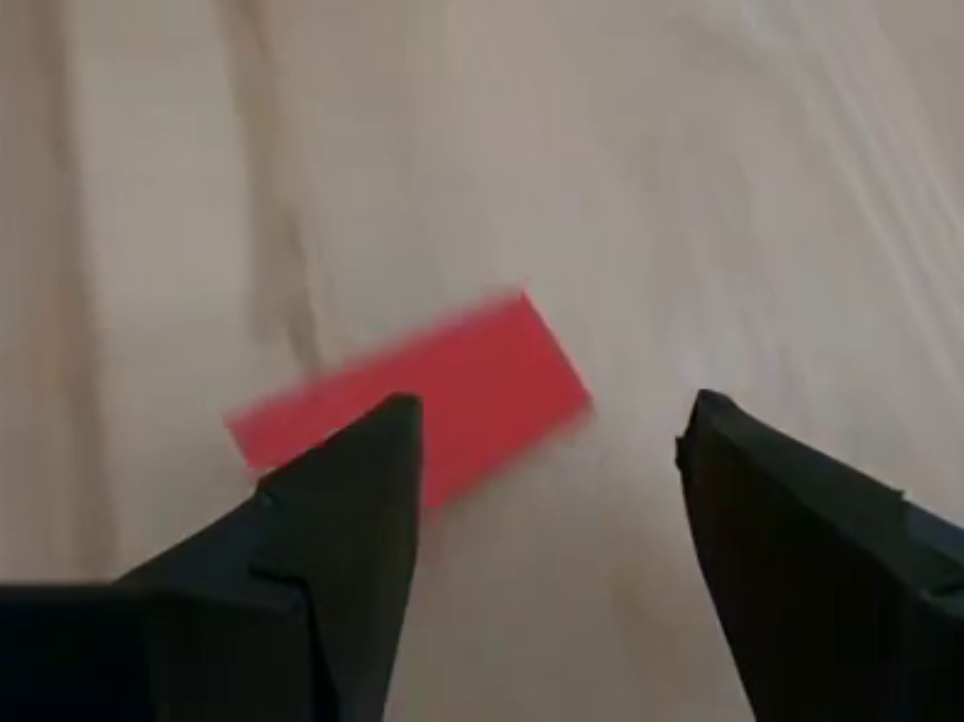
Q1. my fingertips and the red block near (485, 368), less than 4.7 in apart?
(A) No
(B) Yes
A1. (B)

